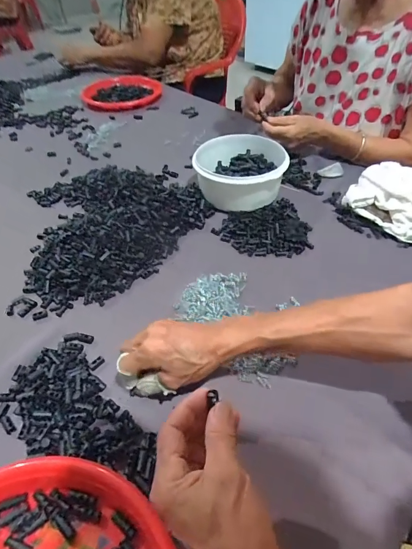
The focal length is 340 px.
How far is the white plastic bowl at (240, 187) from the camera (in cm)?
60.9
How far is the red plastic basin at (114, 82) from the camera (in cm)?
96.4
